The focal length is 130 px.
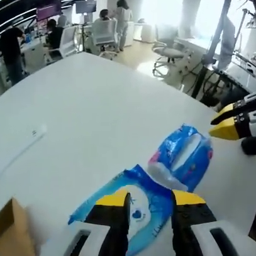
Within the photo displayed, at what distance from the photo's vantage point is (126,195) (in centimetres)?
10.0

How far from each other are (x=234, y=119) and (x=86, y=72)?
606mm

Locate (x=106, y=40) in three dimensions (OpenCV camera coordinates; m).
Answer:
(-0.513, -1.771, 2.274)

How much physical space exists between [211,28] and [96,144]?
13.184 feet

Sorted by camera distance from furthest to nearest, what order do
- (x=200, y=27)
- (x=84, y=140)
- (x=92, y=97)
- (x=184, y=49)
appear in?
1. (x=200, y=27)
2. (x=184, y=49)
3. (x=92, y=97)
4. (x=84, y=140)

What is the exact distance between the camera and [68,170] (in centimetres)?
26.4

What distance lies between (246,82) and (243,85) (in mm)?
91

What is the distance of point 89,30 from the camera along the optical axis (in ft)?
8.230

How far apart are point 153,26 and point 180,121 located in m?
4.314

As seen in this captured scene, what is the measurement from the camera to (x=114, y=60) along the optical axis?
262.7 cm

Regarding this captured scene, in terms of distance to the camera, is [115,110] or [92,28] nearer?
[115,110]

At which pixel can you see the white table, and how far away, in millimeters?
[83, 109], 393 millimeters

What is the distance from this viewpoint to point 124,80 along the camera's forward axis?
0.507m

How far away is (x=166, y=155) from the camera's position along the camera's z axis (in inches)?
9.13

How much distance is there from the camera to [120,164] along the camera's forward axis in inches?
10.79

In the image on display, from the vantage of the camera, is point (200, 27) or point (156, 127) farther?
point (200, 27)

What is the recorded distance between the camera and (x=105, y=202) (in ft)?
0.287

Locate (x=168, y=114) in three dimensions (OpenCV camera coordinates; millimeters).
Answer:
(119, -42, 377)
